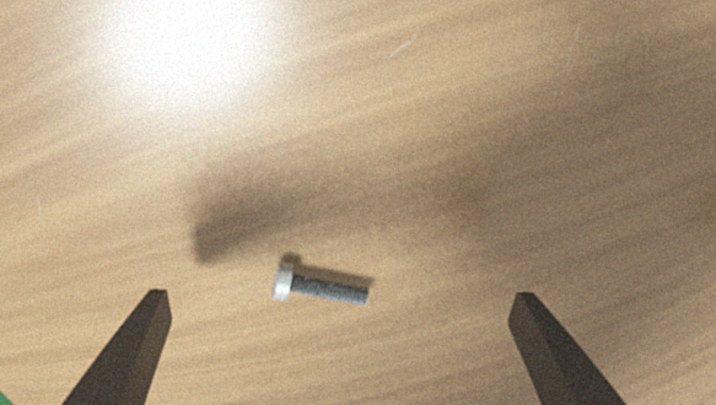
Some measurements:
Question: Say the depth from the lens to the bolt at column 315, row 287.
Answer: 0.136 m from the camera.

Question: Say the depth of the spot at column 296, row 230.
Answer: 0.134 m from the camera.

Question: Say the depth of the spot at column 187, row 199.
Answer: 0.126 m from the camera.

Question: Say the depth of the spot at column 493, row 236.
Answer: 0.142 m from the camera.

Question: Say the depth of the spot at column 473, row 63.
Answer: 0.114 m from the camera.

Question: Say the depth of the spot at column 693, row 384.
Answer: 0.214 m from the camera.

